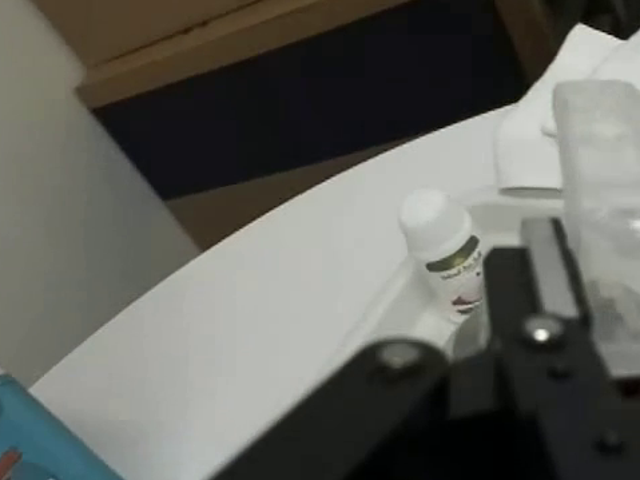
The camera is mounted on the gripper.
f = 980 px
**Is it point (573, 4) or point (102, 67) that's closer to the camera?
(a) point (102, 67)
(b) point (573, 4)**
(b) point (573, 4)

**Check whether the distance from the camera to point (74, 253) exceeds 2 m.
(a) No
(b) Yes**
(a) No

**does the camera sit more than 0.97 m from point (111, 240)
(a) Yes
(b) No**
(a) Yes

